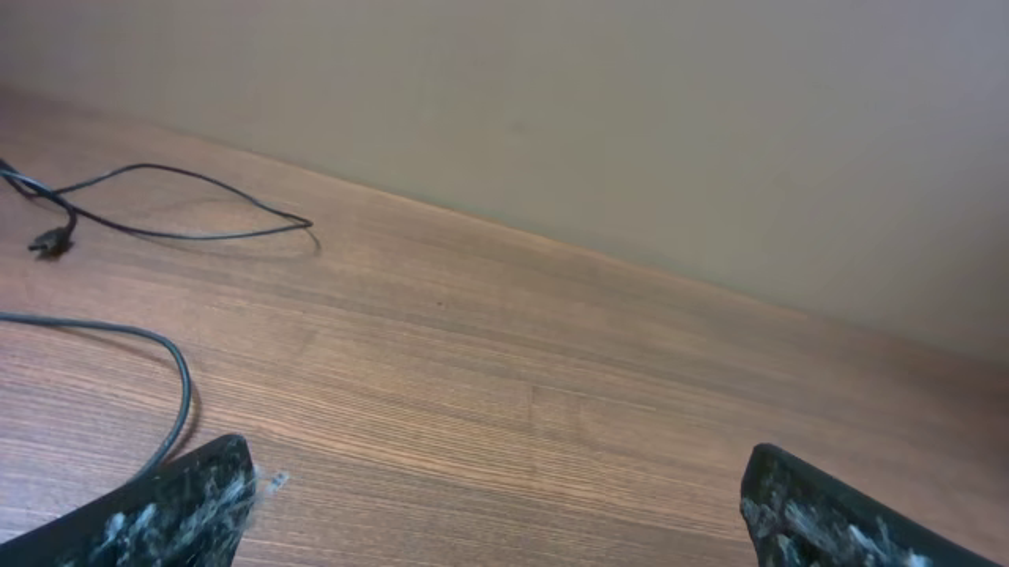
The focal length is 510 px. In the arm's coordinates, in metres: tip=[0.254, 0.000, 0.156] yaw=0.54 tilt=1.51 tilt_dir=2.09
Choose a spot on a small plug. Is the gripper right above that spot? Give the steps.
Small plug: pixel (51, 243)
Where the gripper would land: below the image
Offset right in the image ≈ -0.284 m
Offset up in the image ≈ 0.254 m
Image right, in the arm's axes = (cos(yaw), sin(yaw)) = (cos(0.54), sin(0.54)) = (0.858, 0.514)
Image up, in the arm's axes = (-sin(yaw), cos(yaw)) = (-0.514, 0.858)
Move = offset right · image right + offset up · image up = -0.284 · (0.858, 0.514) + 0.254 · (-0.514, 0.858) = (-0.374, 0.072) m
Goal = tip + move = (0.254, 0.000) + (-0.374, 0.072) = (-0.120, 0.072) m
Length of the move = √((-0.374)² + 0.072²) = 0.381 m
Lined up (within 0.02 m)? 0.381 ≥ 0.02, so no
